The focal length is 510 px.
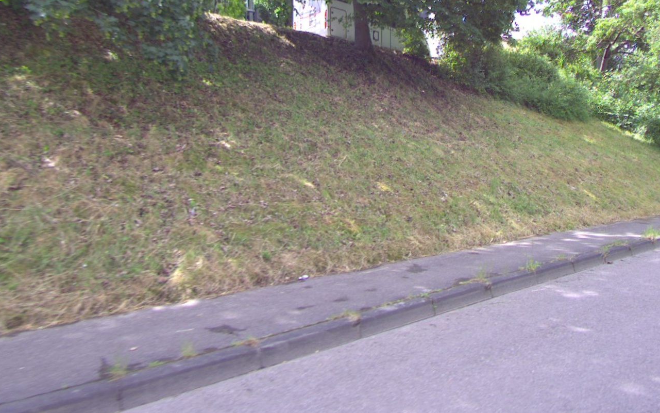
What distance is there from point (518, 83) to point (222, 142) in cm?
1613

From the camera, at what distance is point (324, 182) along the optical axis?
26.9ft

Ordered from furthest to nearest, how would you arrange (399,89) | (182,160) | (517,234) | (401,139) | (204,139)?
(399,89)
(401,139)
(517,234)
(204,139)
(182,160)

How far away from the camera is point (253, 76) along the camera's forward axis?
11737mm

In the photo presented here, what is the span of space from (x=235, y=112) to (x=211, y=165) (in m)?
2.45

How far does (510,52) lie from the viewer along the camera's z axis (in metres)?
22.2

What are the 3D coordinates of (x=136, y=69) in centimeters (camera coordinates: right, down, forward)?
(-378, -256, 980)

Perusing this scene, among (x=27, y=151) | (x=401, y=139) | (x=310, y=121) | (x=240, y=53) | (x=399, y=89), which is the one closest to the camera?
(x=27, y=151)

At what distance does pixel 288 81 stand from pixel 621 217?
8346mm

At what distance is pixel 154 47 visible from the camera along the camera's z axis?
7.07 meters

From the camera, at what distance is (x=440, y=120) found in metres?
14.0

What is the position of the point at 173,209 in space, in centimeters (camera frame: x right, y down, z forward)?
(-190, 3, 628)

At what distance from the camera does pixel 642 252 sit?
8357 mm

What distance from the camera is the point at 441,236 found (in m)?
7.88

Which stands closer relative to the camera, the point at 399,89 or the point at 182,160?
the point at 182,160

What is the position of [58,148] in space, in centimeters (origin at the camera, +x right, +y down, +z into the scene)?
(-358, -73, 672)

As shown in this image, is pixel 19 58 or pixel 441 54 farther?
pixel 441 54

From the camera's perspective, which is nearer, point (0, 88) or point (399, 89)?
point (0, 88)

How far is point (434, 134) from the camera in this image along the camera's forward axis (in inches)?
490

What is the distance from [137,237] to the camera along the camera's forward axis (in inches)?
219

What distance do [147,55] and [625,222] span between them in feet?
32.2

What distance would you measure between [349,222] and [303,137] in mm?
2814

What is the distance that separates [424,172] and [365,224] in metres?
3.12
